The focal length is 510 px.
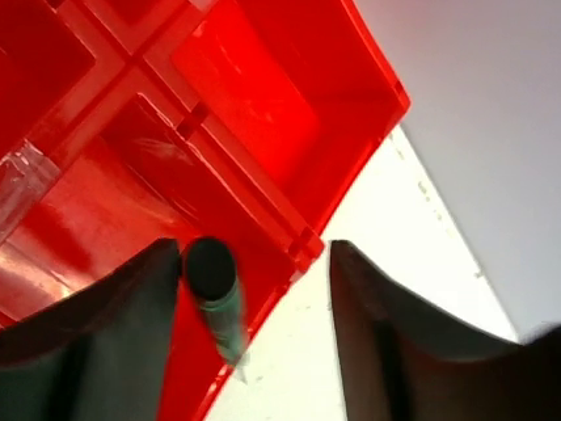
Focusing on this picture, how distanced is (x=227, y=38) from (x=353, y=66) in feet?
0.258

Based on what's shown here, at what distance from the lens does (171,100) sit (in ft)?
0.678

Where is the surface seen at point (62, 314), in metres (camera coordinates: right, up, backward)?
(-0.038, -0.018, -0.090)

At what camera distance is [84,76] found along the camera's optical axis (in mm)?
182

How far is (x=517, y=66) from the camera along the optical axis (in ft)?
1.122

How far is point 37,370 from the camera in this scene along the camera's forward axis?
0.057m

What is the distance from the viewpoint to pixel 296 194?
1.141 feet

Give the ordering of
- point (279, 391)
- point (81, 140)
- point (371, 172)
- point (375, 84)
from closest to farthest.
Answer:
1. point (81, 140)
2. point (375, 84)
3. point (279, 391)
4. point (371, 172)

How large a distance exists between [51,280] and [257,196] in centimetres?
11.4

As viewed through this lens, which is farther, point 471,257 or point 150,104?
point 471,257

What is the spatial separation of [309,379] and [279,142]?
7.24 inches

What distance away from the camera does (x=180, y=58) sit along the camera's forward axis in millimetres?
291

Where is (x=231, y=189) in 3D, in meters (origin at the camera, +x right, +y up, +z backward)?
(-0.022, 0.010, -0.234)

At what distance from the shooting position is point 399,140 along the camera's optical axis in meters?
0.445

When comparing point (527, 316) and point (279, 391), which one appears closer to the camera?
point (279, 391)

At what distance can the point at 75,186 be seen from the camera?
0.260 m

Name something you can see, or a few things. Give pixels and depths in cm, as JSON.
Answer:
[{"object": "screwdriver", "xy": [214, 294], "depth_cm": 12.4}]

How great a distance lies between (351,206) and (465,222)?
0.538ft
